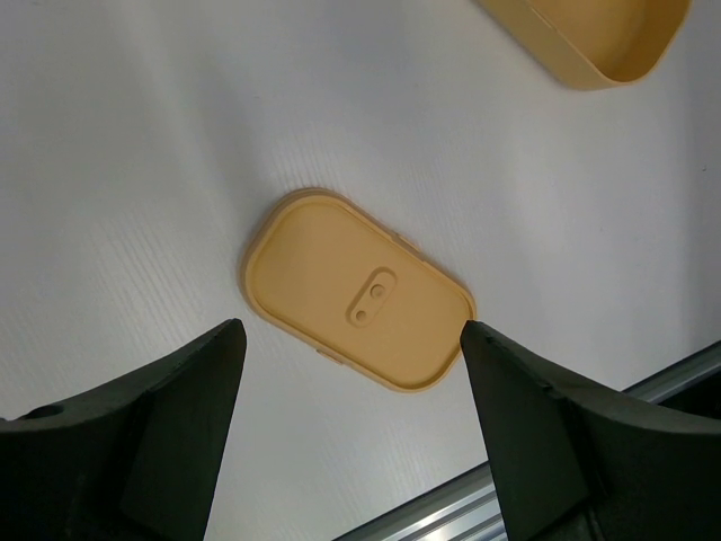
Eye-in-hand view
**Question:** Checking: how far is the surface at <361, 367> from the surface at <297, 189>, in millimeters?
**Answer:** 138 millimeters

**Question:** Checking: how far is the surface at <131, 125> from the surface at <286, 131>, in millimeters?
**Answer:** 92 millimeters

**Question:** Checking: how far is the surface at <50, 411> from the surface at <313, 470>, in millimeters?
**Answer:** 307 millimeters

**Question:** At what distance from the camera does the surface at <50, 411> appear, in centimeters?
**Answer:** 7.3 centimeters

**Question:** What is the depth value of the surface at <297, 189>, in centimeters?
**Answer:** 29.3 centimeters

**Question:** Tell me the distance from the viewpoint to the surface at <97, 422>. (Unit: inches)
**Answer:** 2.5 inches

